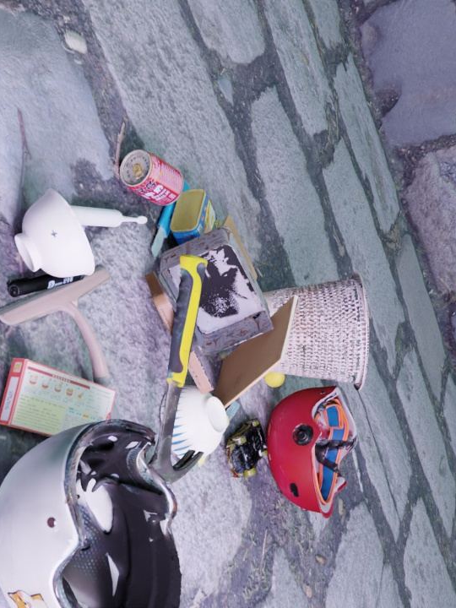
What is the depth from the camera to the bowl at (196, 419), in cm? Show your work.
Edge pixels: (194, 386), (194, 452)
True size parallel to the image plane: about 10.2 cm
Size in the image = 452 - 386 = 66 px
Focal length: about 770 px
Depth = focal length * true size / size in the image = 770 * 10.2 / 66 = 119.0 cm
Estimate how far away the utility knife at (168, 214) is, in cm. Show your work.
Edge pixels: (184, 181), (152, 256)
True size parallel to the image plane: about 13.8 cm
Size in the image = sqrt((184 - 152)^2 + (256 - 181)^2) = 82 px
Depth = focal length * true size / size in the image = 770 * 13.8 / 82 = 129.6 cm
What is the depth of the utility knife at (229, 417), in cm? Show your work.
Edge pixels: (238, 402), (197, 465)
True size parallel to the image plane: about 12.7 cm
Size in the image = sqrt((238 - 197)^2 + (465 - 402)^2) = 75 px
Depth = focal length * true size / size in the image = 770 * 12.7 / 75 = 130.4 cm
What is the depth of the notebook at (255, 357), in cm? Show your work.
Edge pixels: (296, 296), (224, 406)
True size parallel to the image plane: about 21.5 cm
Size in the image = sqrt((296 - 224)^2 + (406 - 296)^2) = 131 px
Depth = focal length * true size / size in the image = 770 * 21.5 / 131 = 126.4 cm
